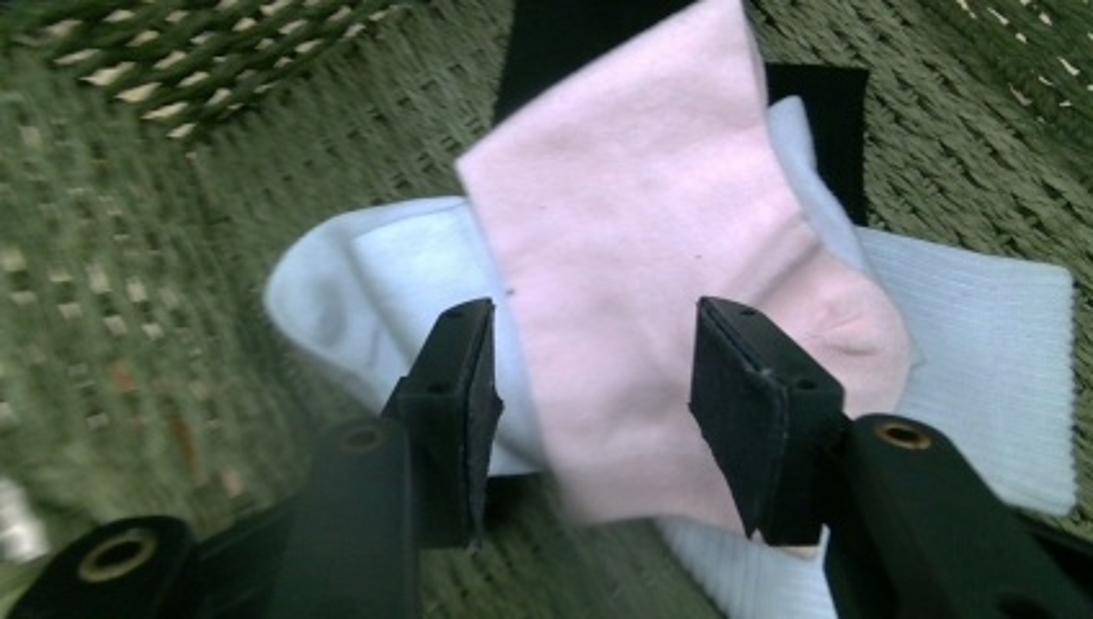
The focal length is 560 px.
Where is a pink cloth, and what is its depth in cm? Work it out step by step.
Position in the image: (635, 205)
Edges: (528, 363), (803, 222)
Size in pixels = √((803 - 528)² + (363 - 222)²) = 309 px
Actual size ≈ 8.0 cm
Distance = focal length · actual size / size in pixels = 560 · 8.0 / 309 = 14.5 cm
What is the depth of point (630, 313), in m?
0.15
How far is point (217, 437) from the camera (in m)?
0.13
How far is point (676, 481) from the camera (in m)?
0.14
